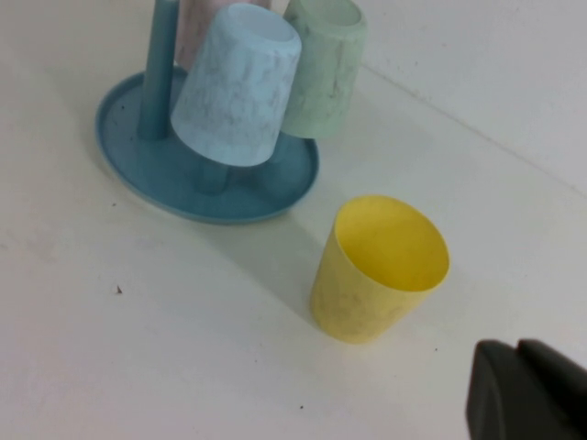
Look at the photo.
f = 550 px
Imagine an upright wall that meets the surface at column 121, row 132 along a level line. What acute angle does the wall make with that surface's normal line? 1°
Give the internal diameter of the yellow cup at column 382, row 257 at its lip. 7.3 cm
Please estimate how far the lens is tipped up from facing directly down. 45°
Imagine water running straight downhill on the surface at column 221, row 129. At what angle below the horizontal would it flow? 75°
